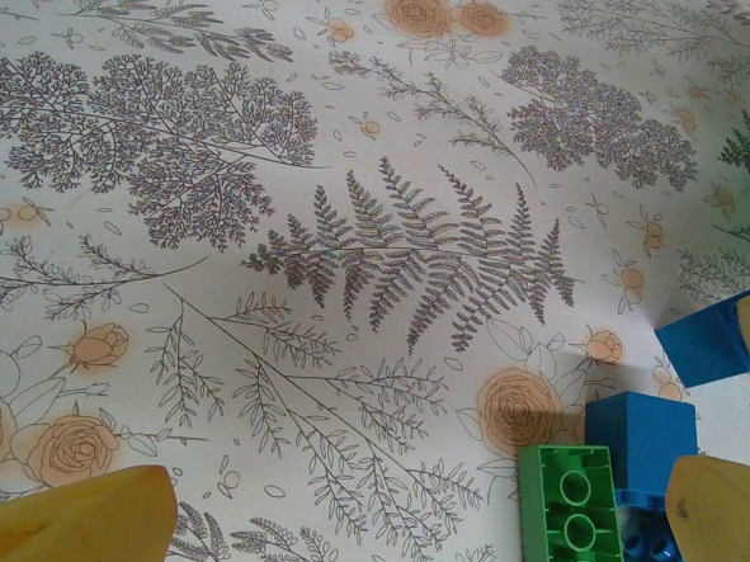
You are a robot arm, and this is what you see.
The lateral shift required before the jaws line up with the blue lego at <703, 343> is 5in right.
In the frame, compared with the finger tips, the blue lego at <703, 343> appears higher.
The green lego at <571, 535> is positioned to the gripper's right.
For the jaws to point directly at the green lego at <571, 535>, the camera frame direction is down.
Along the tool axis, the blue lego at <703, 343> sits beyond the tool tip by 5in.
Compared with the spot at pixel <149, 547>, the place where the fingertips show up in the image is higher.
